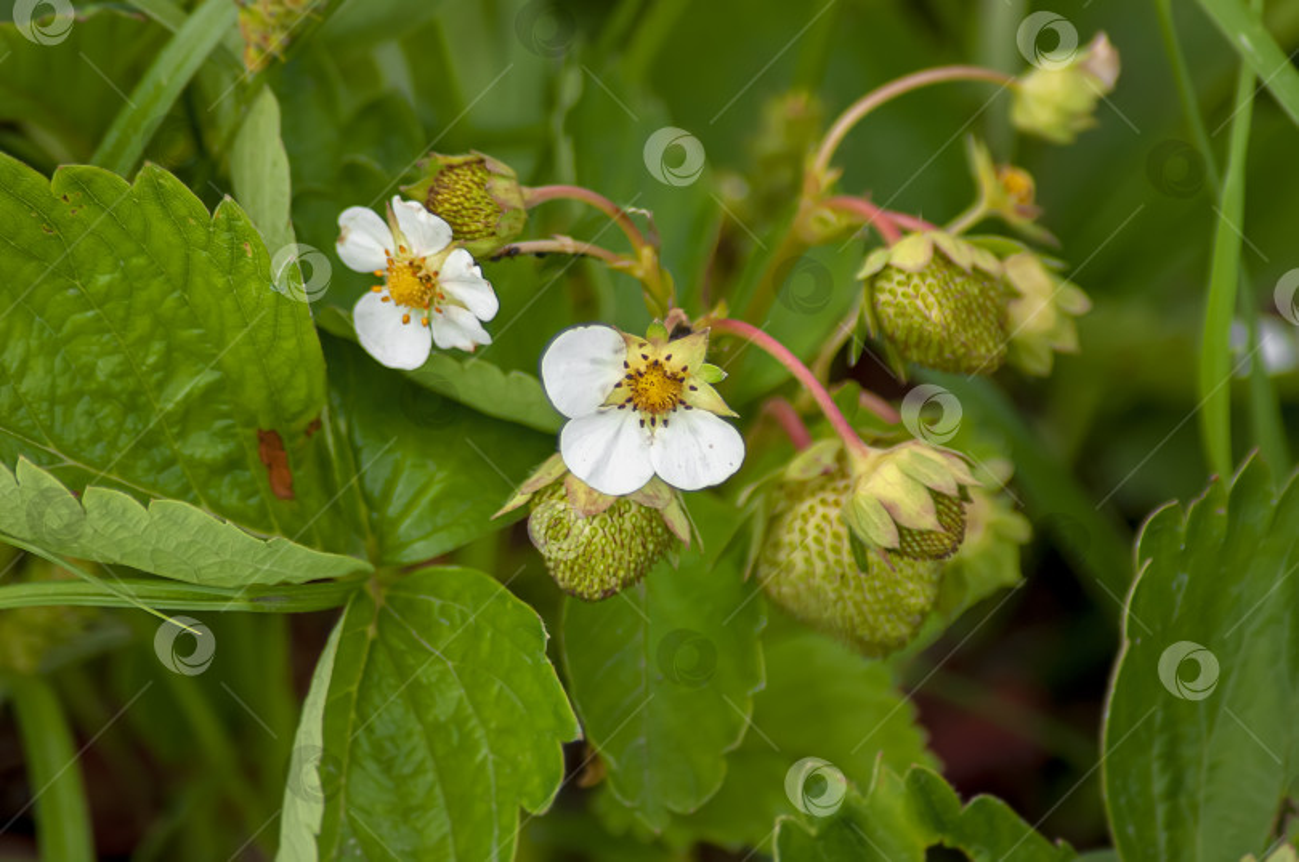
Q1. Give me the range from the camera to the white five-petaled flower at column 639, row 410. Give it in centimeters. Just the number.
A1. 14.0

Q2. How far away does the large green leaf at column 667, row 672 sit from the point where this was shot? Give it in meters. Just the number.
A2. 0.155

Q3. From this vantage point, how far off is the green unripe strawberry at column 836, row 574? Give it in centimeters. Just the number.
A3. 14.9

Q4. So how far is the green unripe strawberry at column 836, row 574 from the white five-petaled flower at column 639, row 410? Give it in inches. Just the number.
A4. 0.9

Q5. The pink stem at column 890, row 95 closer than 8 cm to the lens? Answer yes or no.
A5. no

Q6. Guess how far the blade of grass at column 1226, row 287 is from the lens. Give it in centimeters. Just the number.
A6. 16.0

